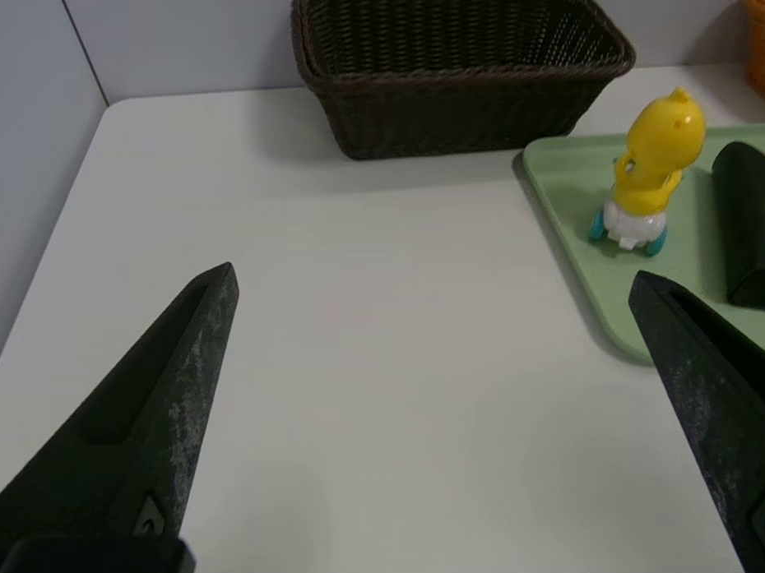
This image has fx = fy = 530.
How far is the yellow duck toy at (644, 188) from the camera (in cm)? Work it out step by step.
Real size ~ 11.8 cm
Endpoints: (621, 248), (684, 90)
Size in the image = sqrt((684 - 621)**2 + (248 - 90)**2) = 170 px
Depth = focal length * real size / size in the image = 530 * 11.8 / 170 = 36.8 cm
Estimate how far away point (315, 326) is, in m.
0.383
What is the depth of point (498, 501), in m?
0.301
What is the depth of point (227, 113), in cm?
57.6
